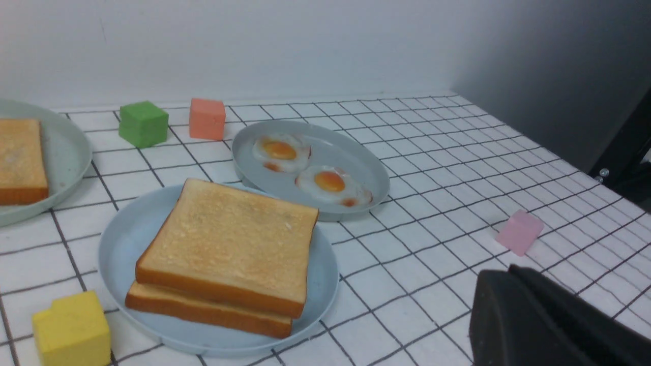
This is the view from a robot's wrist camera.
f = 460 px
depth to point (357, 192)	56.4 centimetres.
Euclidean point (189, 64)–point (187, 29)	4.6 centimetres.
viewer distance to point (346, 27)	71.2 centimetres.
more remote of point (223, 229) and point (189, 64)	Point (189, 64).
